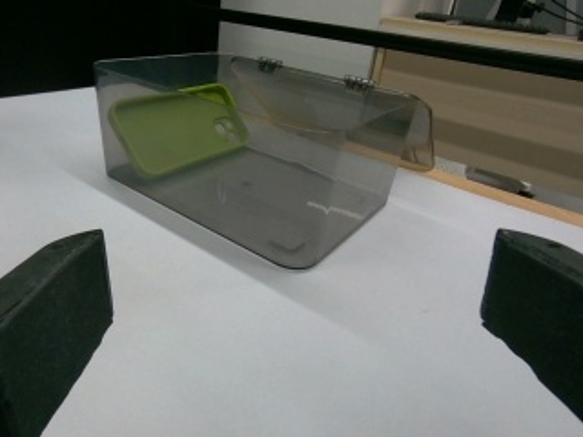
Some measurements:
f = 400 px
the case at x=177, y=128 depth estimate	27.6 cm
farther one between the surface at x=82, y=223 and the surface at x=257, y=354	the surface at x=82, y=223
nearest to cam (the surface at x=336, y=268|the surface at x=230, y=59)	the surface at x=336, y=268
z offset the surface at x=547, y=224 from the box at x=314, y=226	13.0 cm
